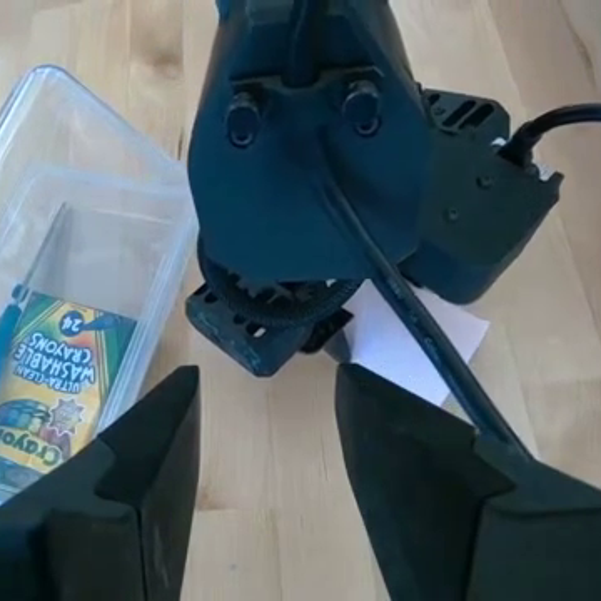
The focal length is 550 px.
> How much left-right adjustment before the fingers are lined up with the yellow-green crayon box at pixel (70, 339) in centimeters? Tell me briefly.
Around 10.1 centimeters to the left.
> In the direction the fingers point, how far is the yellow-green crayon box ahead of the jaws in centimeters? Tell me briefly.
19.9 centimeters more.
